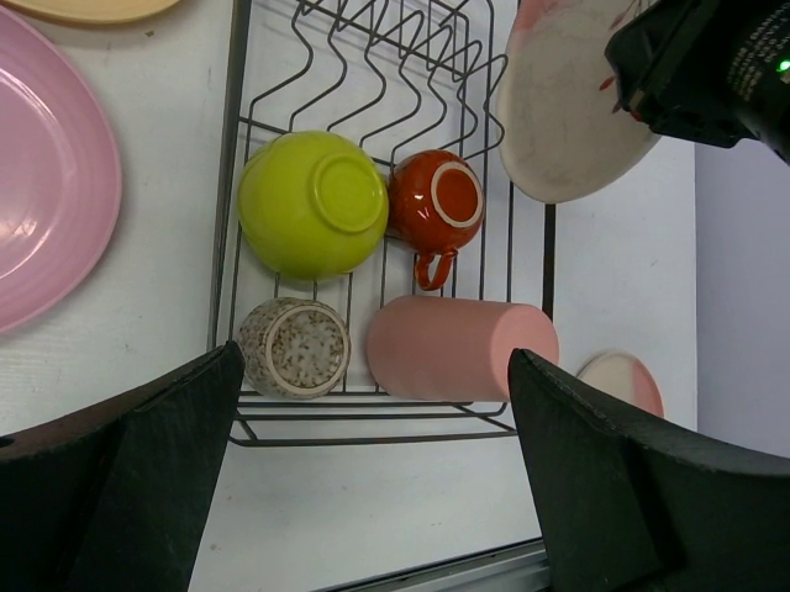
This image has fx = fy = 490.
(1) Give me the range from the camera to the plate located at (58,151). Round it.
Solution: 0.29 meters.
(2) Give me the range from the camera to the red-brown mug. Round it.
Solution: 0.36 meters.
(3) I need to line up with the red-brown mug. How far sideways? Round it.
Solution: Right 0.04 meters.
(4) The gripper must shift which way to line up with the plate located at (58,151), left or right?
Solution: Left.
